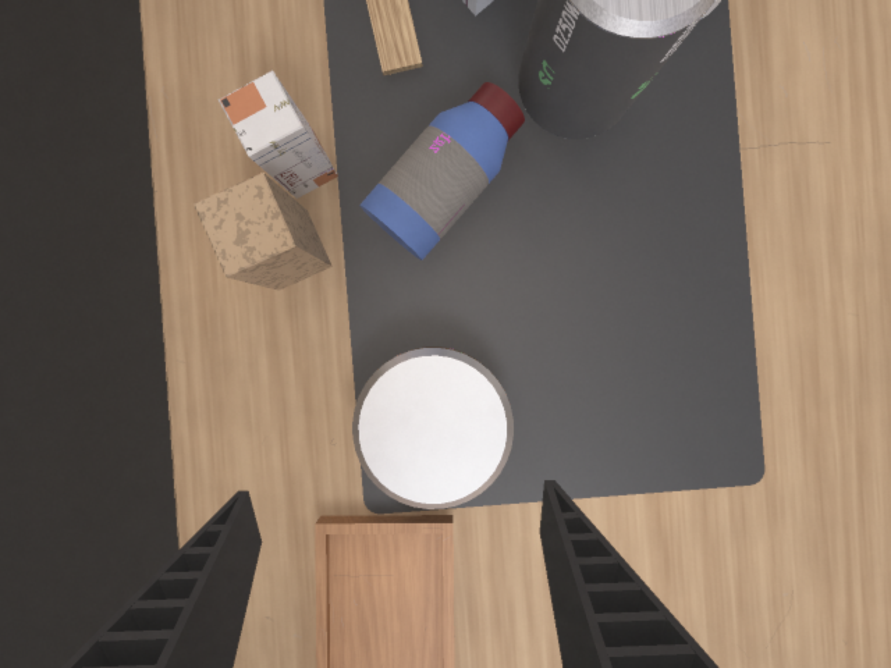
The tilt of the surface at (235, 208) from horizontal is 0 deg.
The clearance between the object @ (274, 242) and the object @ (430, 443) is 0.064 m.
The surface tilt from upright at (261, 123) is 90 deg.
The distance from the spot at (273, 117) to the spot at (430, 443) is 0.172 m.
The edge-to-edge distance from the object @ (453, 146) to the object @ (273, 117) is 0.026 m.
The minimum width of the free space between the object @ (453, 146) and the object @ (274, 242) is 0.030 m.
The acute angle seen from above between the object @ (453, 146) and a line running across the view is 49 deg.
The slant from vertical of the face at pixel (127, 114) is 0 deg.
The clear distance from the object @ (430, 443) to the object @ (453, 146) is 0.047 m.
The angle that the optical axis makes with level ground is 90 deg.
